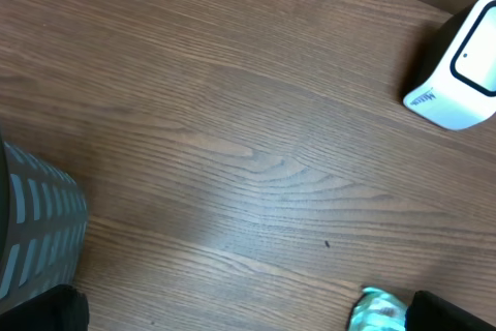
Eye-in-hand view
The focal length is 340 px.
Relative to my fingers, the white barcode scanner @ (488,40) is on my right.
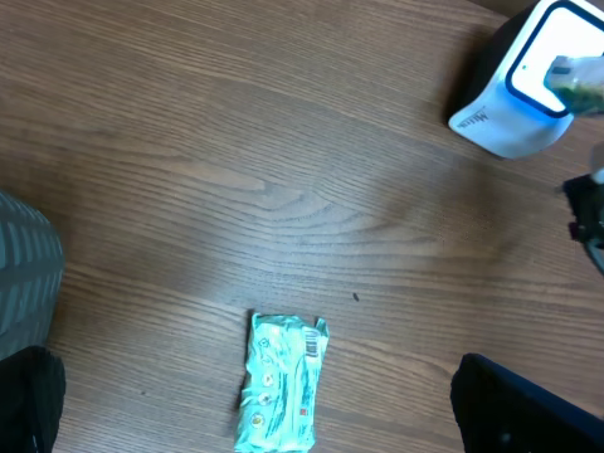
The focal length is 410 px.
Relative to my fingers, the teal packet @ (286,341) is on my right.
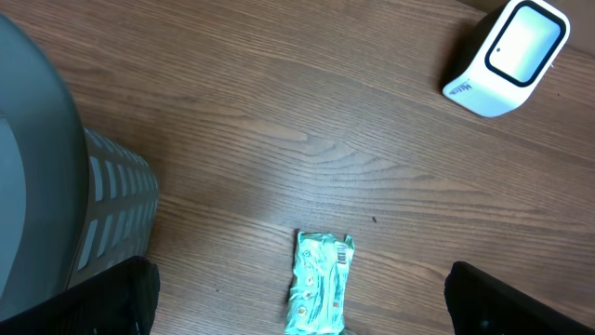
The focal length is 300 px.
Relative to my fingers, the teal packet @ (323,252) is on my right.
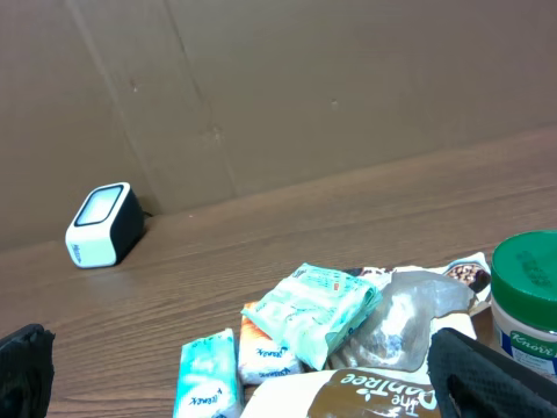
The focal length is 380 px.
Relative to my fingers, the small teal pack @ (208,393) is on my left.
